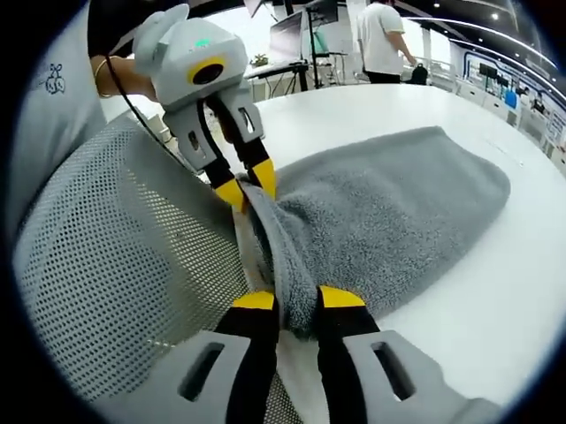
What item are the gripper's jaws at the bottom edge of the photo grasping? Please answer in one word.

Towel

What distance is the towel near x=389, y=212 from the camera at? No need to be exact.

6 inches

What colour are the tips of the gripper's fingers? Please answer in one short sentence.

The tips of the gripper's fingers are yellow.

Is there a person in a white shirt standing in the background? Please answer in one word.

Yes

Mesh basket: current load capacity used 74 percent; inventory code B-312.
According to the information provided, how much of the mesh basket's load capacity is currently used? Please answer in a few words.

74 percent

